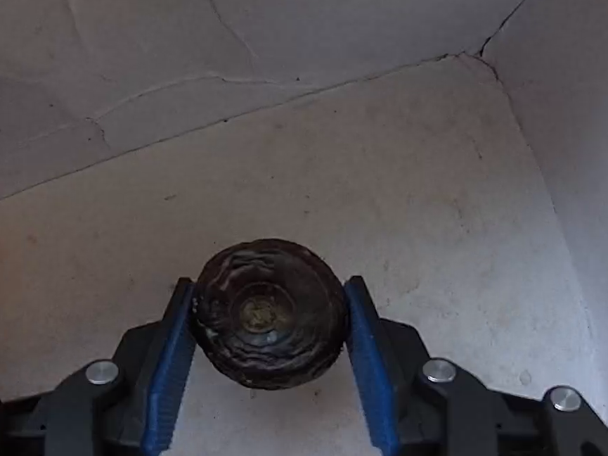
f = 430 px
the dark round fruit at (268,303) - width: 3.8 centimetres
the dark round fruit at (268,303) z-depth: 10.3 centimetres
